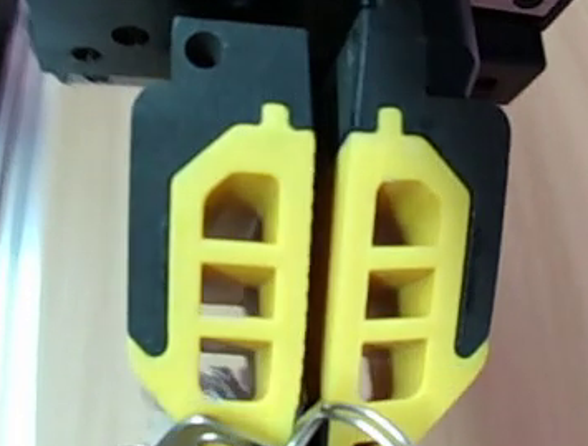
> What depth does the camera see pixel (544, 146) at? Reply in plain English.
Around 61.2 centimeters.
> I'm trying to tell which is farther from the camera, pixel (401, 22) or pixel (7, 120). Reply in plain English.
pixel (7, 120)
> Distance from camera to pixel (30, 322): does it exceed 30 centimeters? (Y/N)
Y
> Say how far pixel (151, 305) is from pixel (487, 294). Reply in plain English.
Approximately 4.9 centimeters.
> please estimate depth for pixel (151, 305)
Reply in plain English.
It's roughly 9.4 centimeters from the lens.
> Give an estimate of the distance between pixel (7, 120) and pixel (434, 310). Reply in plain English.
Straight line: 46.4 centimeters.
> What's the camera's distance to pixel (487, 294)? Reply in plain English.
Roughly 10.2 centimeters from the viewpoint.
